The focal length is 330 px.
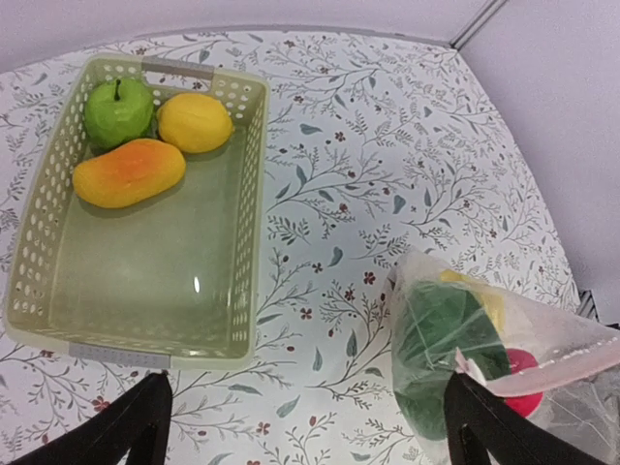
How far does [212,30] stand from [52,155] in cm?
33.2

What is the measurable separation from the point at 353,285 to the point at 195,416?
8.99 inches

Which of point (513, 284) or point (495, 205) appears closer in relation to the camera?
point (513, 284)

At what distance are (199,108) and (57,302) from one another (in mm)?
249

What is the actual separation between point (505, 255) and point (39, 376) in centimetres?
68.0

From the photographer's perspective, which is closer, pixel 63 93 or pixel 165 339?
pixel 165 339

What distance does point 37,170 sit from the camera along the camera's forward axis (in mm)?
220

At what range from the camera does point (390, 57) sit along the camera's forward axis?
0.577 m

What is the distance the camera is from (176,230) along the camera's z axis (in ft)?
1.076

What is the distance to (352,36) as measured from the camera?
55.8 centimetres

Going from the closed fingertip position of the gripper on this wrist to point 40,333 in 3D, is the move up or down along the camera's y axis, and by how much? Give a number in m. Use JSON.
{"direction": "down", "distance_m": 0.032}

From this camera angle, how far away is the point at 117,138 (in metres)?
0.291

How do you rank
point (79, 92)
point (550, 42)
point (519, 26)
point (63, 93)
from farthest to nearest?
point (519, 26) → point (550, 42) → point (63, 93) → point (79, 92)

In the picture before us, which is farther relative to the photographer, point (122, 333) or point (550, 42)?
point (550, 42)

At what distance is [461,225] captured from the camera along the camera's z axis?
0.486 m

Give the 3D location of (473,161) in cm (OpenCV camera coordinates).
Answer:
(31.1, -12.5, 55.7)

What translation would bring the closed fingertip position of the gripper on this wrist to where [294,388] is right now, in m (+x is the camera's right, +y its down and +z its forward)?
(-0.013, 0.117, 0.225)

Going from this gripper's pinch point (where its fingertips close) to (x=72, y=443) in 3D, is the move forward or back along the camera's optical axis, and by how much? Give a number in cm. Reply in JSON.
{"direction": "back", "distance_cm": 4.4}

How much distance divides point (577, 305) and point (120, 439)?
84.8 centimetres

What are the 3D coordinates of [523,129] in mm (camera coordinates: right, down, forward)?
(535, -244, 670)

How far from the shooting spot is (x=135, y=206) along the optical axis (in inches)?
12.54

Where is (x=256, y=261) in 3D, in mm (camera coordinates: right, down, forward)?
(-41, 27, 266)

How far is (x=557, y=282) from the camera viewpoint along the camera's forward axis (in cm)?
55.5

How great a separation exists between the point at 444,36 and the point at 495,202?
47.4 centimetres

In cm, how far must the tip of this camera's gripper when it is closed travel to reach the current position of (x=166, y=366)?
16.6

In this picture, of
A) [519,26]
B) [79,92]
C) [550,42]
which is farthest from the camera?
[519,26]

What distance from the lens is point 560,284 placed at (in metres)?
0.557
